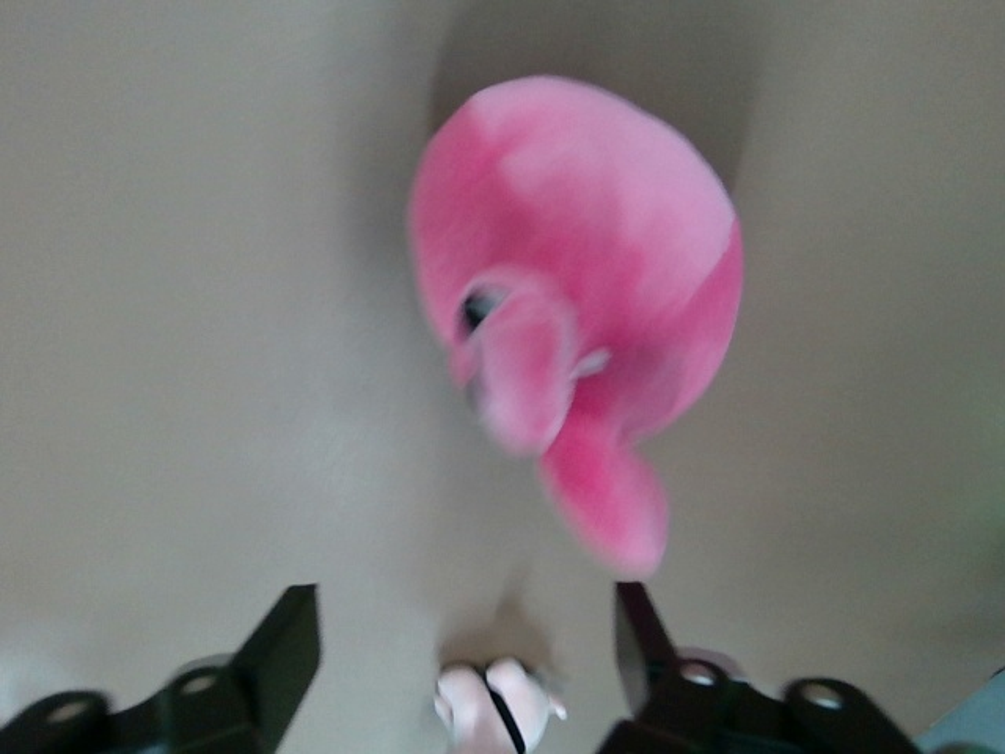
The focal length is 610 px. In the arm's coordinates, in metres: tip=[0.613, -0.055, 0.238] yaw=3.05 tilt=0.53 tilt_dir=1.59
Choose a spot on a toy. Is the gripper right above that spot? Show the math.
Toy: pixel (581, 300)
Going straight down, the gripper lands at: (455, 237)
Error right in the picture ≈ 0.047 m
Error up in the picture ≈ 0.034 m (measured in the arm's xy plane; from this camera angle, the point appears below the landing spot)
Picture right, in the arm's axes = (cos(yaw), sin(yaw)) = (cos(3.05), sin(3.05)) = (-0.996, 0.091)
Picture up, in the arm's axes = (-sin(yaw), cos(yaw)) = (-0.091, -0.996)
Move = error right × picture right + error up × picture up = 0.047 × (-0.996, 0.091) + 0.034 × (-0.091, -0.996) = (-0.050, -0.030) m
Goal = tip + move = (0.613, -0.055) + (-0.050, -0.030) = (0.563, -0.085) m
Length of the move = √((-0.050)² + (-0.030)²) = 0.058 m
Lined up (within 0.02 m)? 0.058 ≥ 0.02, so no
